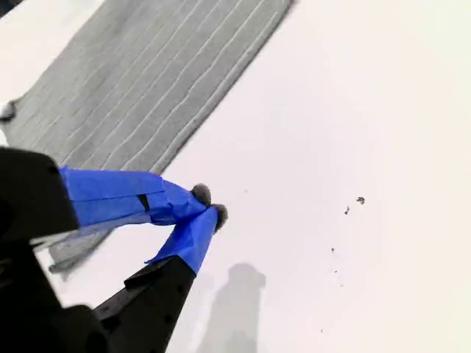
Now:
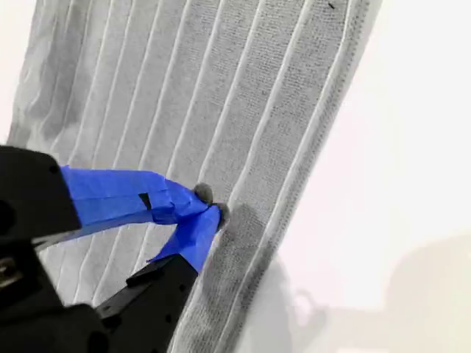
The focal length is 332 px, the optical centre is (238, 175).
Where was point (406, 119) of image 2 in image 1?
[298, 27]
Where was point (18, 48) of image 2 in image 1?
out of view
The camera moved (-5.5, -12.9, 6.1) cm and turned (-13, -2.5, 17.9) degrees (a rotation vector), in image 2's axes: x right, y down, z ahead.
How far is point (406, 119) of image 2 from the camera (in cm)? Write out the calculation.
In image 1: (298, 27)
Lens distortion: small
Without the rotation = (298, 27) rotated by (13, 2.5, -17.9) degrees = (254, -92)
Disparity in y = -92 − 119 = -211 px
Pixels from centre = -92 − 175 = -267 px
Depth = (focal length × move down − pixels from centre × move ahead) / disparity = (332 × (-12.9) − (-267) × 6.1) / (-211) = (-4282.8 − (-1628.7)) / (-211) = -2654.1 / (-211) = 12.6 cm
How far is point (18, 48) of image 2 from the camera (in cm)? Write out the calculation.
In image 1: out of view, so can't triangulate
Estimated depth ≈ 30.5 cm
